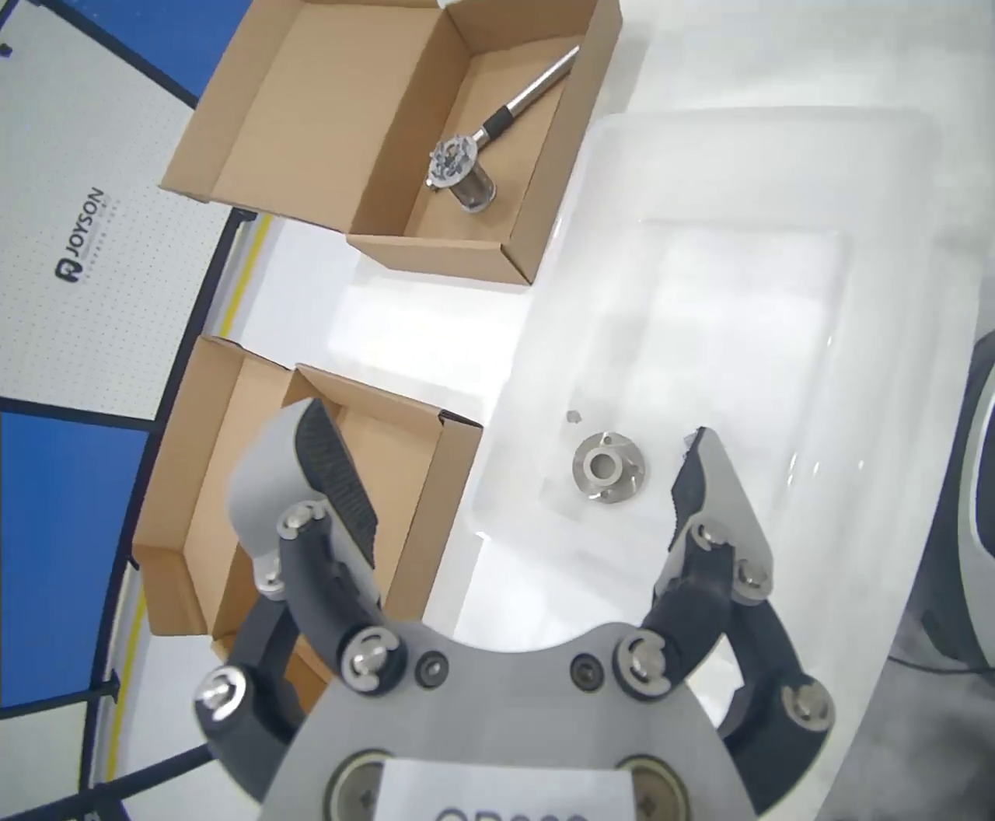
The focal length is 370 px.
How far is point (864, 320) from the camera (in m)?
0.23
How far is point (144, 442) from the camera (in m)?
1.76
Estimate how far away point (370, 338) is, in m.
0.44
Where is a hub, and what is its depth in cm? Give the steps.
Location: (609, 469)
Opposite edges: (604, 431), (612, 503)
Apparent size = √((612 − 604)² + (503 − 431)²) = 72 px
Actual size ≈ 5.6 cm
Distance from the camera = focal length × actual size / apparent size = 370 × 5.6 / 72 = 28.8 cm
